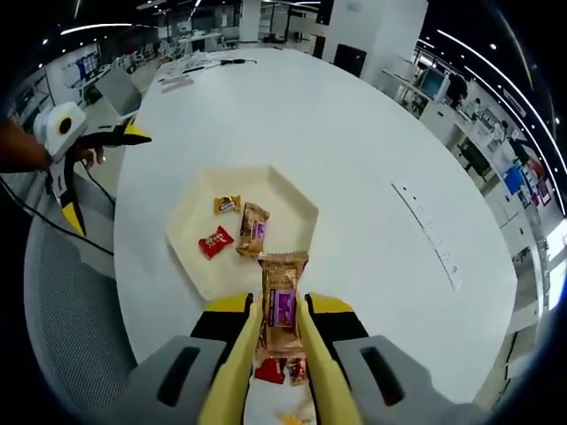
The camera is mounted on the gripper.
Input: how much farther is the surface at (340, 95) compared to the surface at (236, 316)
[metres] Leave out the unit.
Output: 0.548
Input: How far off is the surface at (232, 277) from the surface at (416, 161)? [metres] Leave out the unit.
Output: 0.585
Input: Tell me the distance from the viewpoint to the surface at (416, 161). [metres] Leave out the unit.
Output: 0.453
